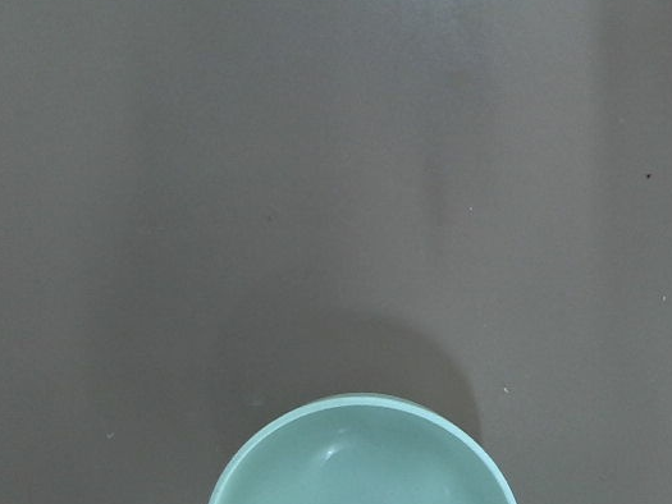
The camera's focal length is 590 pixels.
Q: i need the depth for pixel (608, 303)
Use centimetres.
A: 28.3 centimetres
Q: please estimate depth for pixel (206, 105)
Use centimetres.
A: 29.2 centimetres
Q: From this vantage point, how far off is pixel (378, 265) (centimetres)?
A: 29.0 centimetres
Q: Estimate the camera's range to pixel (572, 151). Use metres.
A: 0.280 metres
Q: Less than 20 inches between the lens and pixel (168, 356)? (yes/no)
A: yes
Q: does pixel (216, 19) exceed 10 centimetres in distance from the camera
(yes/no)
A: yes
